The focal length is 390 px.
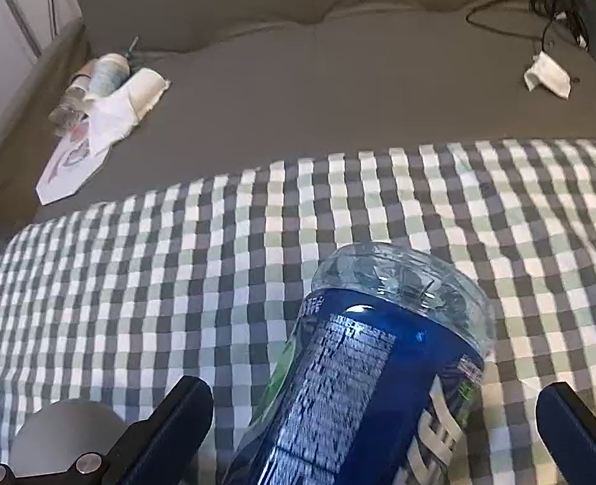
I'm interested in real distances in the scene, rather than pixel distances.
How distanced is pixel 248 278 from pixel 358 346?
0.358 ft

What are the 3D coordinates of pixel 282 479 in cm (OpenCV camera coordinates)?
(-0.7, 6.3, 9.2)

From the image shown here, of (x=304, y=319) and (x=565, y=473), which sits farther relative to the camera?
(x=304, y=319)

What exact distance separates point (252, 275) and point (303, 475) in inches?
4.94

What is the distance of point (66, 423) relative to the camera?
12.4 centimetres

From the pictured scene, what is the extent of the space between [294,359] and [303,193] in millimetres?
128

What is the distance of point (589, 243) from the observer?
167mm

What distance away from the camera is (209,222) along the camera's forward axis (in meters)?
0.236

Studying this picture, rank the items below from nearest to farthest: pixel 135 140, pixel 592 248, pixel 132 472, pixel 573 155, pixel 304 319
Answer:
pixel 132 472
pixel 304 319
pixel 592 248
pixel 573 155
pixel 135 140

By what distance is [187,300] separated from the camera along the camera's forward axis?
210mm

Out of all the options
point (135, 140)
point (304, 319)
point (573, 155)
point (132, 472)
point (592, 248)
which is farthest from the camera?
point (135, 140)

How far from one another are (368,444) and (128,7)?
1039mm

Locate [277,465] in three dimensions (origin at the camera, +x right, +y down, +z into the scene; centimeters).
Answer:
(-0.8, 6.0, 9.5)

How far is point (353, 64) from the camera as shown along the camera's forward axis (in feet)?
2.146

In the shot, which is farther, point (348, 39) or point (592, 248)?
point (348, 39)

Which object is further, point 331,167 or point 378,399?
point 331,167

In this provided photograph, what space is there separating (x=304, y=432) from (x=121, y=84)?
0.926 meters

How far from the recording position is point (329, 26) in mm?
758

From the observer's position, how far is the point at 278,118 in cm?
61.5

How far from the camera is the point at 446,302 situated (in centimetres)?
11.1

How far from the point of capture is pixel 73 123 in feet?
2.624

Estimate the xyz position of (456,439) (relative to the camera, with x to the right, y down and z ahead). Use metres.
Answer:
(0.047, 0.061, 0.102)

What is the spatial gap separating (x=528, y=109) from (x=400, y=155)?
1.436ft
